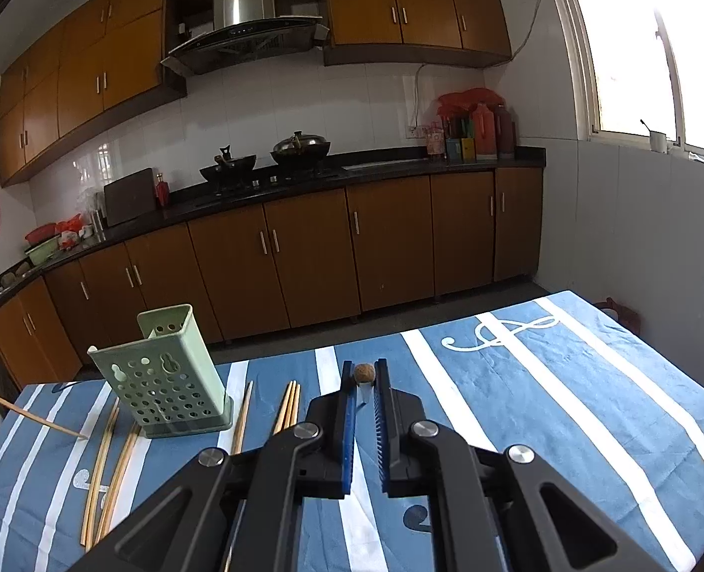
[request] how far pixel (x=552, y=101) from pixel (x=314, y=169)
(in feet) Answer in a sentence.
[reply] The distance from pixel (x=552, y=101) to pixel (x=314, y=169) is 4.7 feet.
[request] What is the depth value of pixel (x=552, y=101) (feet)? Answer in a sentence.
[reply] The estimated depth of pixel (x=552, y=101) from the camera is 4.0 feet.
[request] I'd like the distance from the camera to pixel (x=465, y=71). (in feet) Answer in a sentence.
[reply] Relative to the camera, pixel (x=465, y=71) sits at a depth of 5.6 feet.
